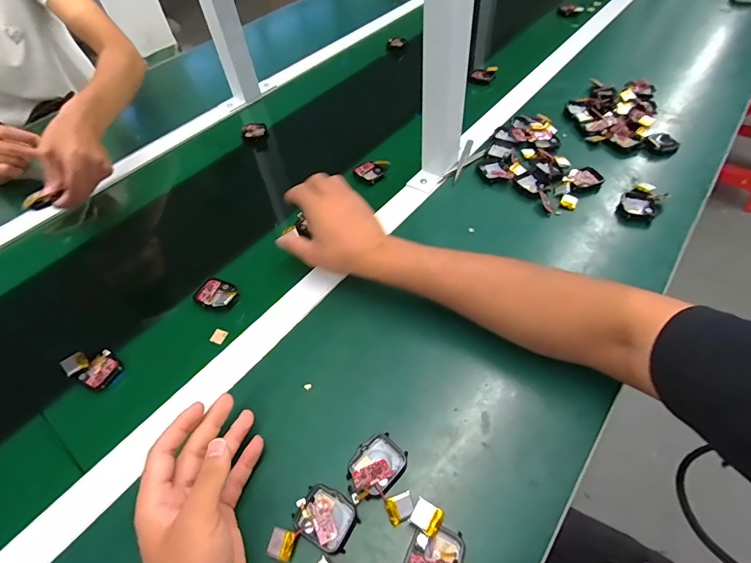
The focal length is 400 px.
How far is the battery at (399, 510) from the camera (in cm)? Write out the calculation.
Edge pixels: (388, 497), (398, 526)
True size ≈ 2.4 cm
Size in the image = sqrt((398 - 388)^2 + (526 - 497)^2) = 31 px
Distance from the camera = focal length * true size / size in the image = 400 * 2.4 / 31 = 31.0 cm
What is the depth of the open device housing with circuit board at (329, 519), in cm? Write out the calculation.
Edge pixels: (297, 500), (348, 537)
True size ≈ 5.0 cm
Size in the image = sqrt((348 - 297)^2 + (537 - 500)^2) = 63 px
Distance from the camera = focal length * true size / size in the image = 400 * 5.0 / 63 = 31.7 cm
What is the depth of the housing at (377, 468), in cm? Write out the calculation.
Edge pixels: (398, 446), (353, 500)
True size ≈ 5.9 cm
Size in the image = sqrt((398 - 353)^2 + (500 - 446)^2) = 70 px
Distance from the camera = focal length * true size / size in the image = 400 * 5.9 / 70 = 33.7 cm
